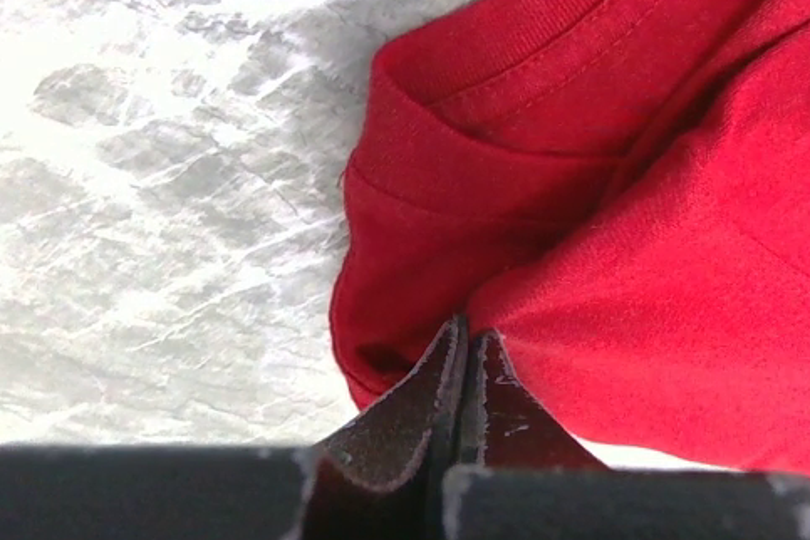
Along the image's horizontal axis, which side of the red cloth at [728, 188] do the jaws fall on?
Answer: Left.
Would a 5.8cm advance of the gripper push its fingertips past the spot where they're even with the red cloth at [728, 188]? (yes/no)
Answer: Yes.
